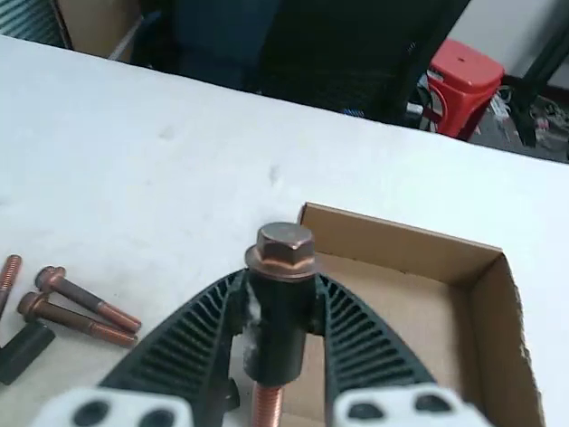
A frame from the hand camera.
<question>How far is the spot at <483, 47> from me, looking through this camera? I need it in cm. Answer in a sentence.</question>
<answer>Seen from the camera, the spot at <483, 47> lies at a depth of 203.3 cm.</answer>
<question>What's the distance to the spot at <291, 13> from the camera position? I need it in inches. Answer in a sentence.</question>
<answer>The camera is separated from the spot at <291, 13> by 24.7 in.</answer>
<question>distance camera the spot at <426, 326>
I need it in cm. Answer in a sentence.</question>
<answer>The camera sees the spot at <426, 326> at a depth of 33.1 cm.</answer>
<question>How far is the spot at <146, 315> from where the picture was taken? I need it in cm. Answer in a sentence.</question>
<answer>From the lens, the spot at <146, 315> is about 28.4 cm away.</answer>
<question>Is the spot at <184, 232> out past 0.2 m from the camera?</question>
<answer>Yes</answer>
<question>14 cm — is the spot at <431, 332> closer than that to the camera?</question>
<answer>No</answer>
